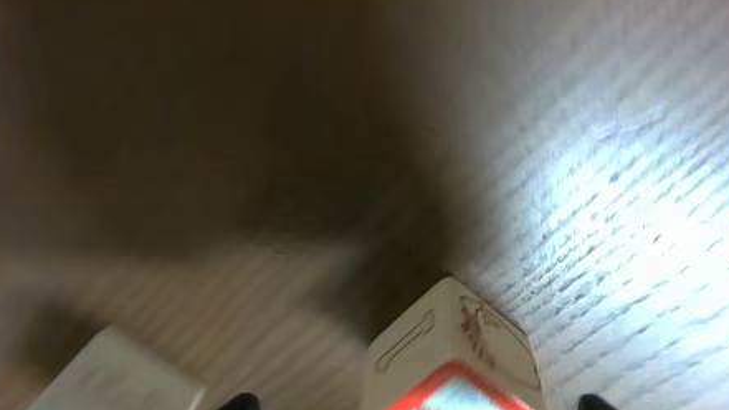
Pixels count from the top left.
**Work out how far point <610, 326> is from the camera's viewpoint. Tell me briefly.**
The camera's distance to point <610, 326> comes out to 12.1cm.

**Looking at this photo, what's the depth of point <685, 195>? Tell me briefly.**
The camera sees point <685, 195> at a depth of 10.7cm.

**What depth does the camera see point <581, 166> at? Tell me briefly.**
In camera coordinates, point <581, 166> has a depth of 10.8cm.

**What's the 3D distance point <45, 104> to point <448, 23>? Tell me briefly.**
The distance separating point <45, 104> and point <448, 23> is roughly 8.3cm.

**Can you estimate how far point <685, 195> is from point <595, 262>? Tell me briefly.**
A string stretched from point <595, 262> to point <685, 195> would measure 2.3cm.

